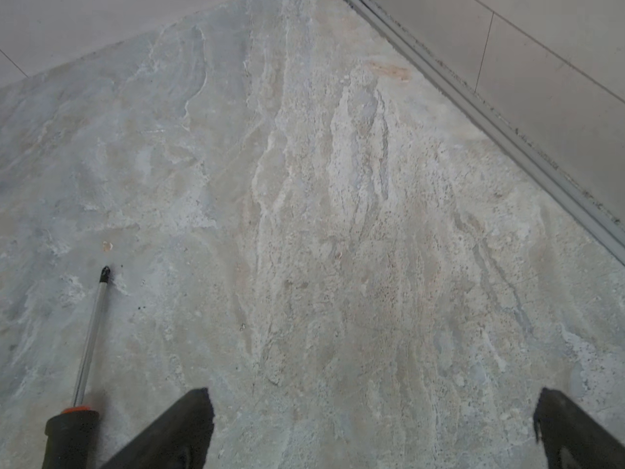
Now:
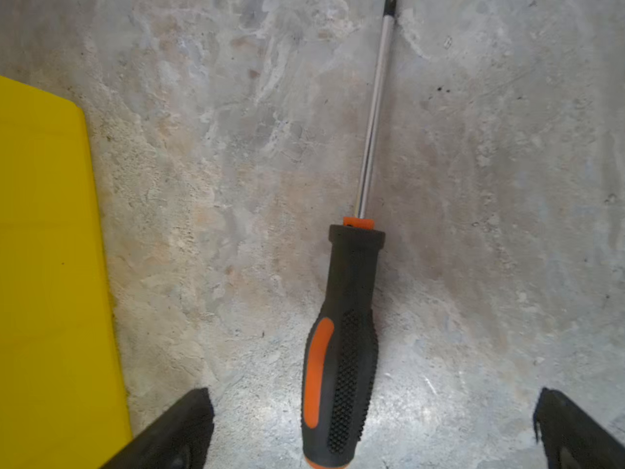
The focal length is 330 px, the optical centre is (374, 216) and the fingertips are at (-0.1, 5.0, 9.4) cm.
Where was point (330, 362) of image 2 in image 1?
out of view
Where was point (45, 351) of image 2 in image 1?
out of view
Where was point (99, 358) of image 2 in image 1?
out of view
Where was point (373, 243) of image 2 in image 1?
[86, 421]
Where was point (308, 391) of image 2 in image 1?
out of view
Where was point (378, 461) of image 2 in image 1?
out of view
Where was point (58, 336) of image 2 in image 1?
out of view
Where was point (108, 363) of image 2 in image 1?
out of view
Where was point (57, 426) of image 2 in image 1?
out of view
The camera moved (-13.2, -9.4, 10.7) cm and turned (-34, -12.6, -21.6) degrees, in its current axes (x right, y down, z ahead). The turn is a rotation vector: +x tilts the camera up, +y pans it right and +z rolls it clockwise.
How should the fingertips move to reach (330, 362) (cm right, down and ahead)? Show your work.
Same point in image 1: out of view, so can't triangulate
Estimated depth ≈ 12.9 cm
Right of the camera ≈ -1.7 cm
Down from the camera ≈ 5.3 cm
From the fingertips = (right, down, depth) − fingertips = (-1.7, 5.3, 12.9) − (-0.1, 5.0, 9.4) = (-1.6, 0.3, 3.5) cm
Would closing now pinch that exact spot? no
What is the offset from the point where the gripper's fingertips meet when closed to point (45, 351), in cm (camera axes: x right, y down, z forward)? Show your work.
Same point in image 1: out of view, so can't triangulate
Estimated depth ≈ 14.0 cm
Right of the camera ≈ -14.0 cm
Down from the camera ≈ 5.3 cm
From the fingertips = (right, down, depth) − fingertips = (-14.0, 5.3, 14.0) − (-0.1, 5.0, 9.4) = (-13.9, 0.3, 4.6) cm
Would closing now pinch that exact spot? no
